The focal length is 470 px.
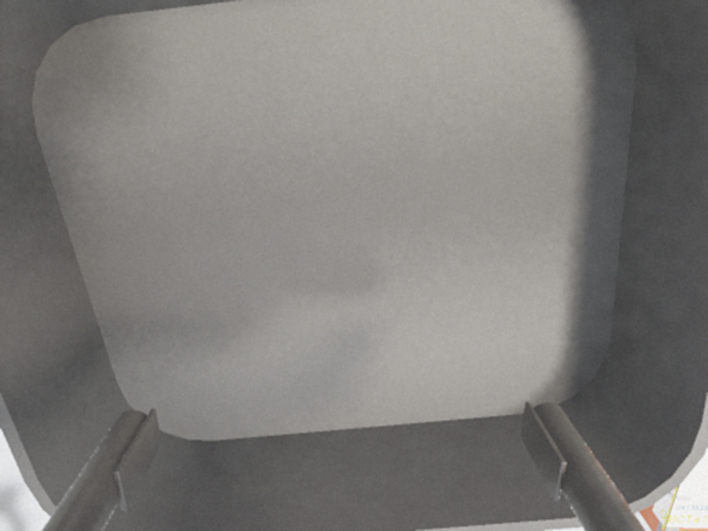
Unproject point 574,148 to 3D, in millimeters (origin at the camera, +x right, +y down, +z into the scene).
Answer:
(87, -46, 187)

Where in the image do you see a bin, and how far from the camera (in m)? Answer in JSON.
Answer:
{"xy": [353, 253], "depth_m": 0.201}

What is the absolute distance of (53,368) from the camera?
0.18 metres

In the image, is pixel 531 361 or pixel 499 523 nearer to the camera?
pixel 499 523

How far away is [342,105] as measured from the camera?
0.18m

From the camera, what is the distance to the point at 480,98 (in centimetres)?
18.0

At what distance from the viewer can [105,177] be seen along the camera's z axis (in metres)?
0.19

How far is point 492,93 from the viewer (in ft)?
0.59

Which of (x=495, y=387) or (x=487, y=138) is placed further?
(x=495, y=387)

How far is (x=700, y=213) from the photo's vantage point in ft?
0.49

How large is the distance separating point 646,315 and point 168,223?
0.644 feet

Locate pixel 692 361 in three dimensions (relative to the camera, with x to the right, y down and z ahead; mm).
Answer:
(115, 33, 161)

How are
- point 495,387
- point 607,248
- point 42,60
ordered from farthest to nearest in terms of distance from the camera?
point 495,387 > point 607,248 > point 42,60

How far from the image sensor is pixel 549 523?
0.17 m

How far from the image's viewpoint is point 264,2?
0.553 feet

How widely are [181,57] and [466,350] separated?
0.556 ft

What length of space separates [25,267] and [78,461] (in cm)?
7.9

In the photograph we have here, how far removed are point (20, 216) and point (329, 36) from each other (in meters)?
0.13
